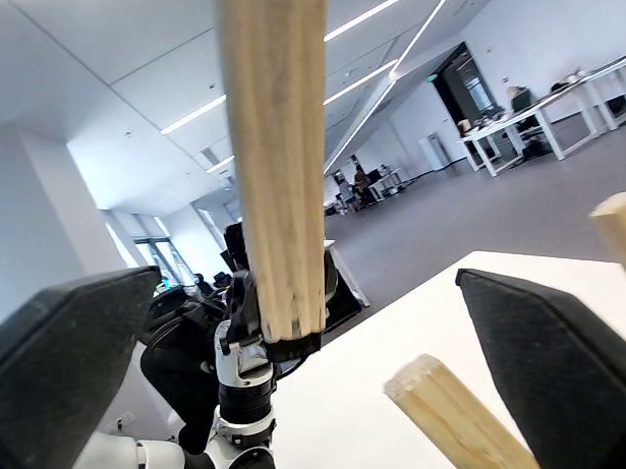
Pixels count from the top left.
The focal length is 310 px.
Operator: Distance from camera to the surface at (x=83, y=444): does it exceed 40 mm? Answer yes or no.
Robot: Yes.
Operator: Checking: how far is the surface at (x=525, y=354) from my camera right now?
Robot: Roughly 66 mm.
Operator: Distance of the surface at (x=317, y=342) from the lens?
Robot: Roughly 178 mm.
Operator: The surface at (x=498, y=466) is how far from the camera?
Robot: Roughly 131 mm.
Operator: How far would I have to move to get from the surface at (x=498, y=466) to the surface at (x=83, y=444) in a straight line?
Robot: Roughly 159 mm.
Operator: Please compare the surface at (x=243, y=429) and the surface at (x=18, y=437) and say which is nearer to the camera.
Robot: The surface at (x=18, y=437).
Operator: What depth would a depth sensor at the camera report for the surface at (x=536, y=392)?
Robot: Roughly 63 mm.
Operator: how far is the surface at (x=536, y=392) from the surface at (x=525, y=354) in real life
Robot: Roughly 8 mm.
